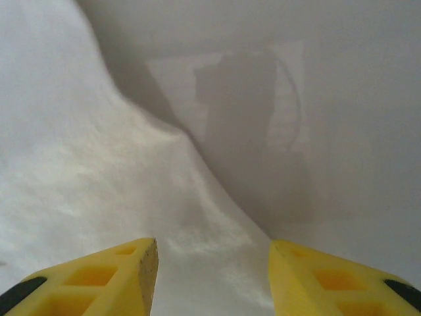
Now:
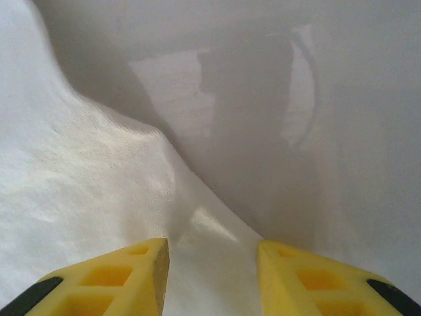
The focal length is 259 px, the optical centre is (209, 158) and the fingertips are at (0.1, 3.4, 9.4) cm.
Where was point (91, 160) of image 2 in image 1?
[120, 157]
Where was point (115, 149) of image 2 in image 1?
[143, 147]
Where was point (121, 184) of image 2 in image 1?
[144, 180]
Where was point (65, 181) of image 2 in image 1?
[94, 176]
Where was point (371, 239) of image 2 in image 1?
[362, 238]
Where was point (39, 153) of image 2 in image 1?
[77, 150]
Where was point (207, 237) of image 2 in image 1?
[219, 234]
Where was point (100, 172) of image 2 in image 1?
[126, 168]
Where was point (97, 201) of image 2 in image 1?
[120, 196]
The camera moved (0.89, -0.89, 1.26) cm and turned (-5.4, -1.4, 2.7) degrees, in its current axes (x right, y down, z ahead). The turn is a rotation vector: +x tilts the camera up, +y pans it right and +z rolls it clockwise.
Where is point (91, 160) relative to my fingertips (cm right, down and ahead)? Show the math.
Same point in image 1: (120, 157)
Lens distortion: small
Corrected for the turn = (120, 157) rotated by (5.4, 1.4, -2.7) degrees = (126, 137)
Disparity in x = 126 - 91 = 35 px
Pixels from centre = 126 - 209 = -83 px
Depth = (focal length * move right - pixels from centre * move ahead) / disparity = (259 * 0.89 - (-83) * 1.26) / 35 = (230.51 - (-104.58)) / 35 = 335.09 / 35 = 9.6 cm
Right of the camera = (x - centre x) * depth / focal length = (91 - 209) * 9.6 / 259 = -4.4 cm
Down from the camera = (y - centre y) * depth / focal length = (160 - 158) * 9.6 / 259 = 0.1 cm
From the fingertips = (right, down, depth) - fingertips = (-4.4, 0.1, 9.6) - (0.1, 3.4, 9.4) = (-4.5, -3.3, 0.2) cm
Would the fingertips close on that exact spot? no
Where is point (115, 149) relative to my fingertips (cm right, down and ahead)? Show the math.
Same point in image 1: (143, 147)
Lens distortion: small
Corrected for the turn = (143, 147) rotated by (5.4, 1.4, -2.7) degrees = (148, 126)
Disparity in x = 148 - 115 = 33 px
Pixels from centre = 148 - 209 = -61 px
Depth = (focal length * move right - pixels from centre * move ahead) / disparity = (259 * 0.89 - (-61) * 1.26) / 33 = (230.51 - (-76.86)) / 33 = 307.37 / 33 = 9.3 cm
Right of the camera = (x - centre x) * depth / focal length = (115 - 209) * 9.3 / 259 = -3.4 cm
Down from the camera = (y - centre y) * depth / focal length = (149 - 158) * 9.3 / 259 = -0.3 cm
From the fingertips = (right, down, depth) - fingertips = (-3.4, -0.3, 9.3) - (0.1, 3.4, 9.4) = (-3.5, -3.7, -0.1) cm
Would the fingertips close on that exact spot? no
